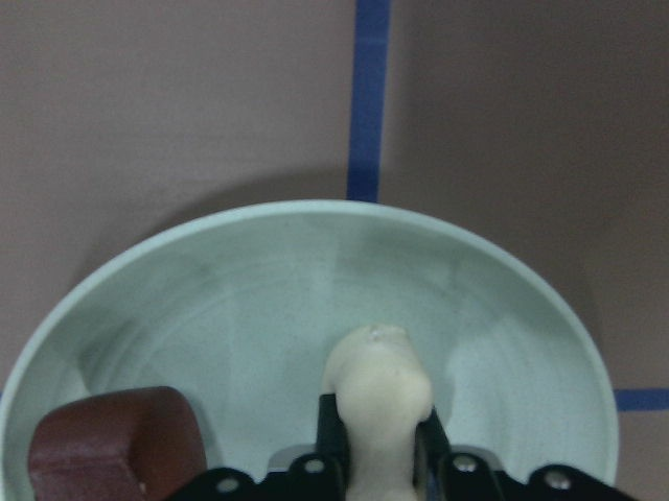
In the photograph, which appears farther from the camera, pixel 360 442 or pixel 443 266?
pixel 443 266

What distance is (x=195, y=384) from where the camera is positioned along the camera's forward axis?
6.54 inches

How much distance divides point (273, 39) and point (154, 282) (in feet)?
0.26

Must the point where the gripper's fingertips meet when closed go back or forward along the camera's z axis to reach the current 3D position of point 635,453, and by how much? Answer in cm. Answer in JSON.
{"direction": "forward", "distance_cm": 3.2}

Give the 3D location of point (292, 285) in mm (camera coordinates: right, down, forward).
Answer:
(-15, 12, 158)

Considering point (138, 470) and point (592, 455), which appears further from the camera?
point (592, 455)

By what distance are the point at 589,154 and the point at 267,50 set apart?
0.10m

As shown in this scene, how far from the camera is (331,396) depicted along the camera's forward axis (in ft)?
0.48

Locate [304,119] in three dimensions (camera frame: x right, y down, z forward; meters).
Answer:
(-0.010, -0.039, 0.145)

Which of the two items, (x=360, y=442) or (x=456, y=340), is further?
(x=456, y=340)

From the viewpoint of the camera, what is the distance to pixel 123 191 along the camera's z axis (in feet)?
0.48

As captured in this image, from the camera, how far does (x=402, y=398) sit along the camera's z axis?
132 millimetres

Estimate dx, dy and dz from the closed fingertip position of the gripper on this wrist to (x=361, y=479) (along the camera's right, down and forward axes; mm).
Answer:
(-6, 3, -31)

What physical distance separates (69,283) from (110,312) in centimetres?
2.4

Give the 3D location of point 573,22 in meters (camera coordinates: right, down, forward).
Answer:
(0.069, -0.067, 0.141)

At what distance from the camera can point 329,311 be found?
161 mm

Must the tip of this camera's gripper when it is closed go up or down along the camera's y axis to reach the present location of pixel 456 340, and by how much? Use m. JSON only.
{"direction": "up", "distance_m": 0.027}

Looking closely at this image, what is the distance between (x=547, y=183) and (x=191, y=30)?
11.7 cm

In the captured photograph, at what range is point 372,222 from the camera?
0.447ft

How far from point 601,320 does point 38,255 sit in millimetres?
191

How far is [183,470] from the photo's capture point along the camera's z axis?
0.488 feet

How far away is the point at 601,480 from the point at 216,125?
0.13 meters

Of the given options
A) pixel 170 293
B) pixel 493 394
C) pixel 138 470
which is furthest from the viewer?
pixel 493 394

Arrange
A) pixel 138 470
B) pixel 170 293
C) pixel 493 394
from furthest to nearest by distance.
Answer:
pixel 493 394 → pixel 170 293 → pixel 138 470

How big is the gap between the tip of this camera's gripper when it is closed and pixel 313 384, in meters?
0.03

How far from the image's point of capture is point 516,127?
5.90 inches

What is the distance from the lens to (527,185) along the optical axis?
0.510 feet
